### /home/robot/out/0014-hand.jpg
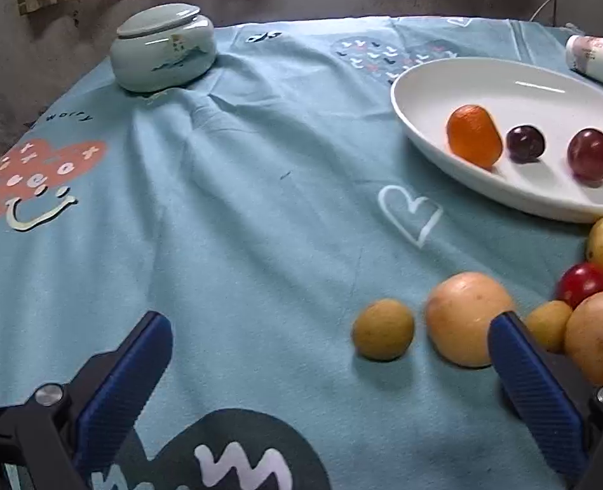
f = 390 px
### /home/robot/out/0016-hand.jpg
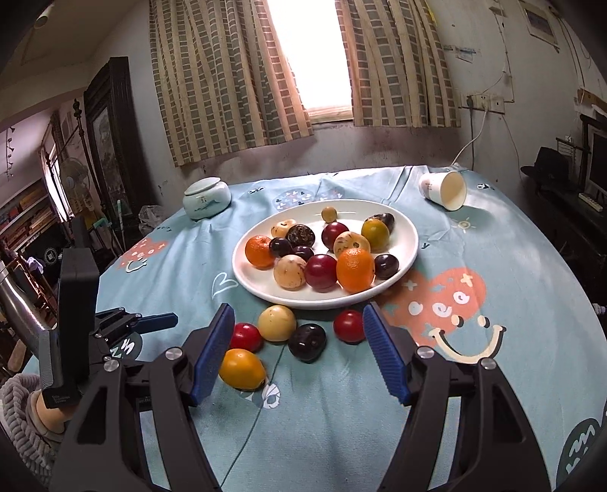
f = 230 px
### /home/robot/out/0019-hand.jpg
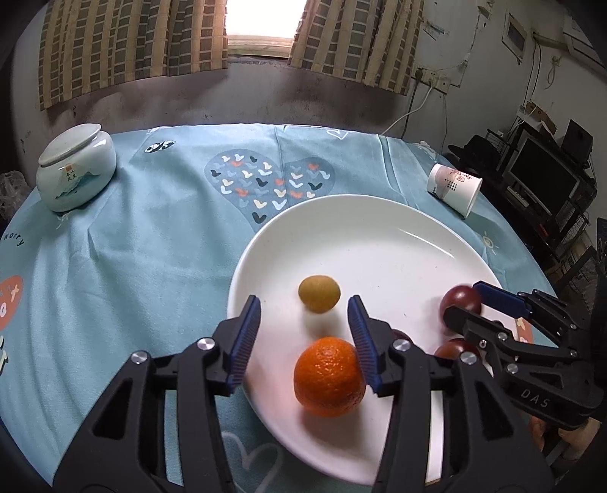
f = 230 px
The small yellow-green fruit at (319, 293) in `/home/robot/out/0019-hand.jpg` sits 5.9 in from the camera.
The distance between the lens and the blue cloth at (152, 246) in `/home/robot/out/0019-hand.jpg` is 6.9 in.
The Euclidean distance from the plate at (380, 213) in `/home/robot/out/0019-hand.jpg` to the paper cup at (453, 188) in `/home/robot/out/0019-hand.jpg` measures 6.7 in.
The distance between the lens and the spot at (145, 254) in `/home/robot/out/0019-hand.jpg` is 6.6 in.
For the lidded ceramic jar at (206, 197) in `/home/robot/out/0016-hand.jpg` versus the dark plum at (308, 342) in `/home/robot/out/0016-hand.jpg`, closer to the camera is the dark plum.
